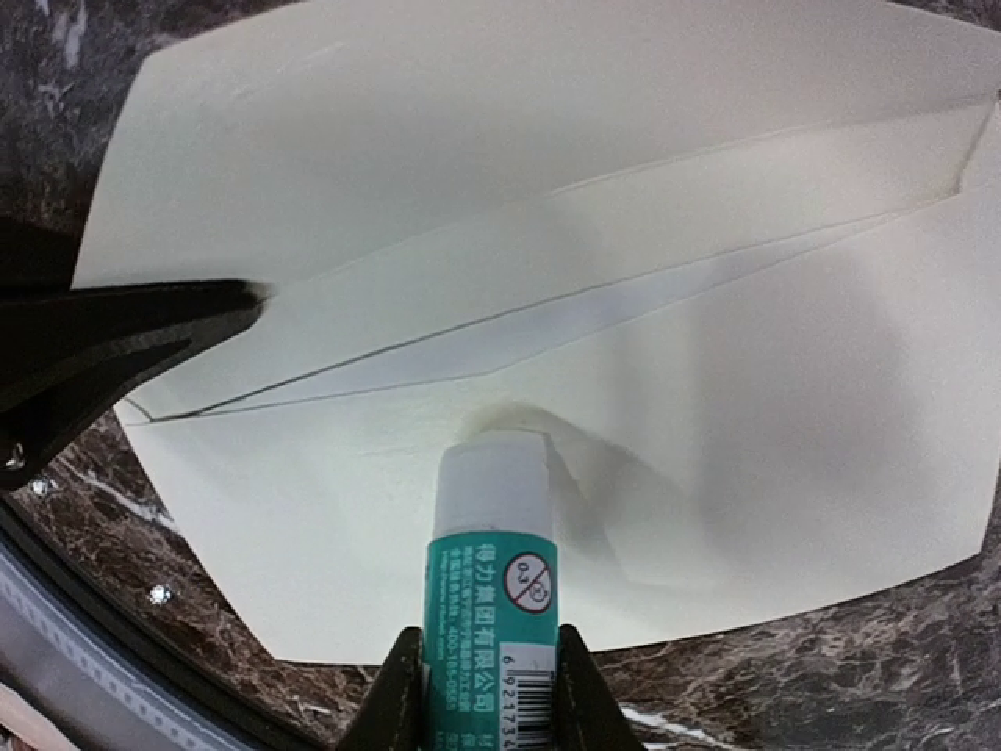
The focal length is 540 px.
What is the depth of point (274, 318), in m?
0.11
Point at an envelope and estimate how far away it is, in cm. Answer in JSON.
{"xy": [679, 238], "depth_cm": 8.6}
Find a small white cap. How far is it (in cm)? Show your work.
Location: (491, 476)
Endpoints: (438, 485), (548, 485)
Apparent size = 548 − 438 = 110 px
Actual size ≈ 1.9 cm
Distance from the camera = focal length × actual size / apparent size = 540 × 1.9 / 110 = 9.3 cm
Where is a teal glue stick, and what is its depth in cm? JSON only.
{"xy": [491, 621], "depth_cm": 7.5}
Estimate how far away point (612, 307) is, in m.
0.09
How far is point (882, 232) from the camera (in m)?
0.08
